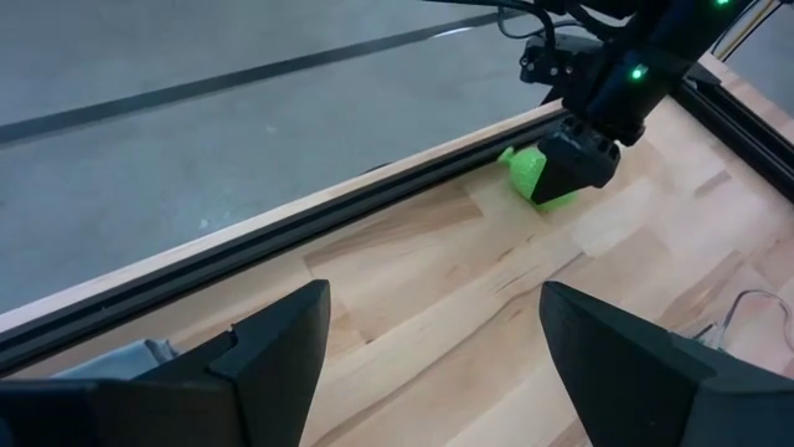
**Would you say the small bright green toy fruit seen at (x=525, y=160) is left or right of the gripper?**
right

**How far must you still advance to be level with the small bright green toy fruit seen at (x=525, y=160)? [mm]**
292 mm

